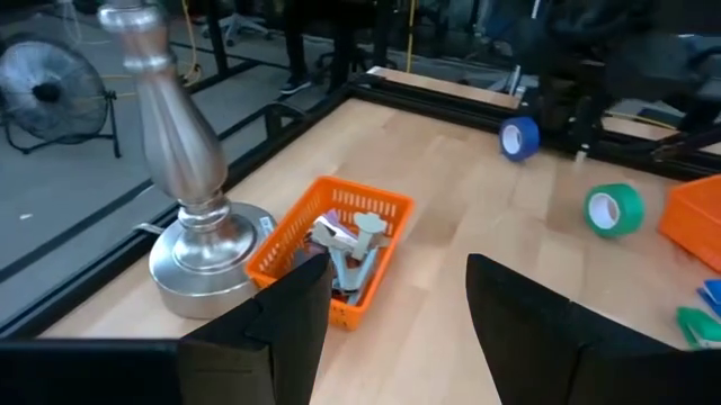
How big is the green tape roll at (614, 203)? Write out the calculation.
Actual size ~ 6.2 cm
Edges: (614, 183), (614, 236)
Size in pixels = 236 - 183 = 53 px
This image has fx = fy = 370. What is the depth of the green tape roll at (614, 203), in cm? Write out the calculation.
Depth = focal length * actual size / size in pixels = 370 * 6.2 / 53 = 43.3 cm
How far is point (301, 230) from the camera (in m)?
0.384
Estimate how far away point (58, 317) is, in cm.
33.0
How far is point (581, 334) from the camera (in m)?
0.061
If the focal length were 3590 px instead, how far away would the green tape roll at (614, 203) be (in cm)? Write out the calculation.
Depth = focal length * actual size / size in pixels = 3590 * 6.2 / 53 = 420.0 cm
